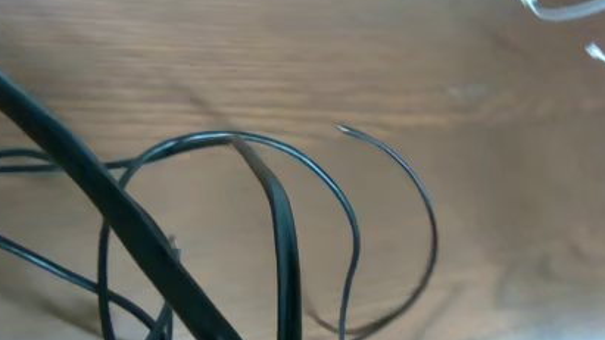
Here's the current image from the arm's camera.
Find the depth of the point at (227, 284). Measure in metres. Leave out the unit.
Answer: 0.398
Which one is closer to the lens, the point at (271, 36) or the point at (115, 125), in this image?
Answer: point at (115, 125)
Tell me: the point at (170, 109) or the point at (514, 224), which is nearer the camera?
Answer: point at (170, 109)
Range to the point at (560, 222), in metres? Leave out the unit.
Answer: 0.640
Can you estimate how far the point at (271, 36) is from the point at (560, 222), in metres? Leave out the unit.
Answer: 0.449
